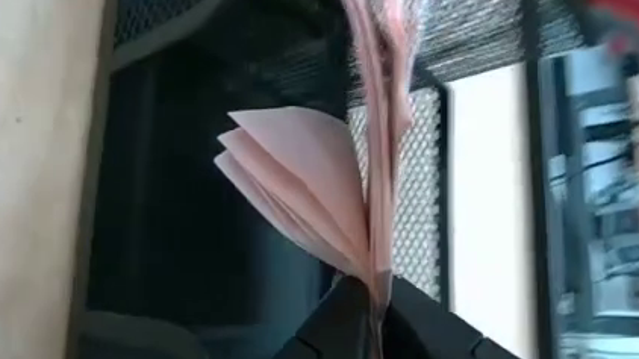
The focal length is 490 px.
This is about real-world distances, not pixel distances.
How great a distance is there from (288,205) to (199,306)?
54 mm

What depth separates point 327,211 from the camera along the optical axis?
0.12 meters

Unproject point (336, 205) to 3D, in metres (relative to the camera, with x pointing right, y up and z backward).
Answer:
(0.004, -0.006, -0.117)

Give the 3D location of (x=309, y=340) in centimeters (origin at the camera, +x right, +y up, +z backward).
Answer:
(-0.1, -2.4, -7.2)

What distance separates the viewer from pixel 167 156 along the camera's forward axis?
146mm

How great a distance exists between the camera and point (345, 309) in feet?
0.27

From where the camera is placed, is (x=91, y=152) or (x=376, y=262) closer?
(x=376, y=262)

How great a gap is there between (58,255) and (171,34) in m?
0.07

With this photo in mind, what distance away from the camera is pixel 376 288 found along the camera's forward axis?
9.6cm

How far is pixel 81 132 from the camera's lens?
12.7 cm

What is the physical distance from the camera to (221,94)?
166 mm

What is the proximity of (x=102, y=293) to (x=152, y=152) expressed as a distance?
0.137 feet

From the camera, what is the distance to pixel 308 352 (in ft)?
0.22

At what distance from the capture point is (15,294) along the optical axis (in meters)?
0.11

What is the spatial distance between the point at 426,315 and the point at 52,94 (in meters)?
0.10

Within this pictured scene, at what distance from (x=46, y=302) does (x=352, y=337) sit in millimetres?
81

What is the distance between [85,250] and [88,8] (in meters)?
0.07

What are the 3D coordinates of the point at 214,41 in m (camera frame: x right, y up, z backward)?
(-0.034, 0.045, -0.163)

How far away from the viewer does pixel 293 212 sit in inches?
4.67
